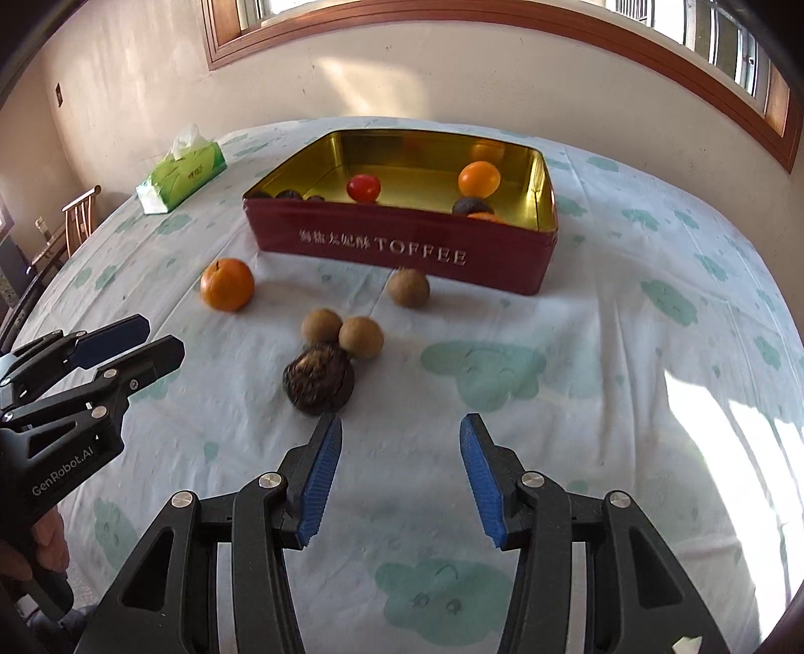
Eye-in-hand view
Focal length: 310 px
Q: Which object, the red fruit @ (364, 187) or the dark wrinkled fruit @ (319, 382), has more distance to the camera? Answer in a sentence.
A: In terms of distance to the camera, between the red fruit @ (364, 187) and the dark wrinkled fruit @ (319, 382) the larger belongs to the red fruit.
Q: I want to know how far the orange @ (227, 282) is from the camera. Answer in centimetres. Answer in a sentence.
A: In camera coordinates, the orange @ (227, 282) has a depth of 18.0 centimetres.
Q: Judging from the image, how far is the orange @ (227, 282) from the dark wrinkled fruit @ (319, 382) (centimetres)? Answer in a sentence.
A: The orange @ (227, 282) and the dark wrinkled fruit @ (319, 382) are 10.4 centimetres apart.
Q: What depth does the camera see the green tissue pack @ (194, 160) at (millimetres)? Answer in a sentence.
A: The estimated depth of the green tissue pack @ (194, 160) from the camera is 325 millimetres.
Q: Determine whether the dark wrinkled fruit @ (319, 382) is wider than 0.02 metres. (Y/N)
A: Y.
